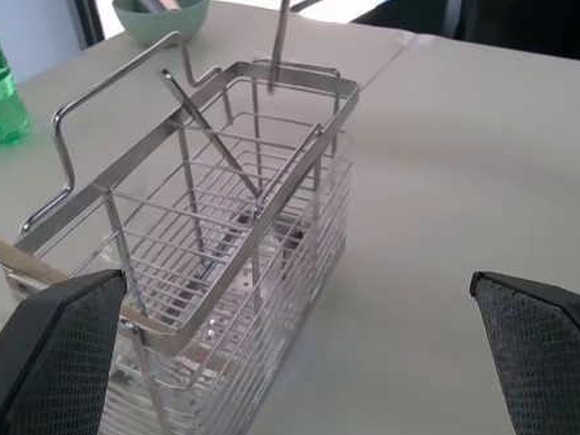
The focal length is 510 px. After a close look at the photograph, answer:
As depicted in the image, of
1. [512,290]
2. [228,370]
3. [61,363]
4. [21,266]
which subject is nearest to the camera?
[61,363]

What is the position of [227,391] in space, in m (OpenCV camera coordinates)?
(-0.035, 0.098, 0.279)

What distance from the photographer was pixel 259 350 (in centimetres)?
31.2

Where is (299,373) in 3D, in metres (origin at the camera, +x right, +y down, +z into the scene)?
(0.006, 0.100, 0.322)

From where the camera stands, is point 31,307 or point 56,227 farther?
point 56,227

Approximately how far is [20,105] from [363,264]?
1.364 ft

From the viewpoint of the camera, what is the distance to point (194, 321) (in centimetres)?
18.5

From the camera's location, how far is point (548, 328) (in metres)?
0.08

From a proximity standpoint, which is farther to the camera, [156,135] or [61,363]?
[156,135]

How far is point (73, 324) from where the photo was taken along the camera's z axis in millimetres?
73

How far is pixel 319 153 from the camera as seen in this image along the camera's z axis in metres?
0.29

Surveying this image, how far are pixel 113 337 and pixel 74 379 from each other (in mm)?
23

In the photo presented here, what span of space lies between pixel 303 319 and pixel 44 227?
18.9cm

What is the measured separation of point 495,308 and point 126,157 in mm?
208

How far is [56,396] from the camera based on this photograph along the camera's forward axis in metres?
0.07

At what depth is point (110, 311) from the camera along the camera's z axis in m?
0.10

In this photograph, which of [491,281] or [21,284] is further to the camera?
[21,284]

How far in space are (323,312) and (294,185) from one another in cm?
13.1

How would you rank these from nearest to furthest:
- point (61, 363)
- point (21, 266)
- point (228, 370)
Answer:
1. point (61, 363)
2. point (21, 266)
3. point (228, 370)

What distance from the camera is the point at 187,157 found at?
1.100 feet

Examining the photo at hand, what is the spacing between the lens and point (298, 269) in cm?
32.8

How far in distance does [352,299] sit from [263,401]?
10.4 centimetres

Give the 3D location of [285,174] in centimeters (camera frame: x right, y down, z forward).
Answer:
(-0.3, -2.3, 27.7)
